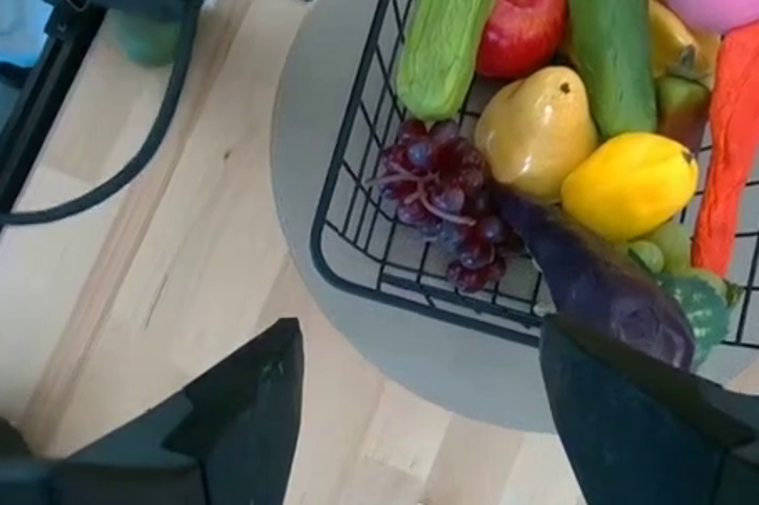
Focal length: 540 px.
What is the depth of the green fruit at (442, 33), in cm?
28.5
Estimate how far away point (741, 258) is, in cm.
35.3
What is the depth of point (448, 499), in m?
0.341
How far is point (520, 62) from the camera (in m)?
0.314
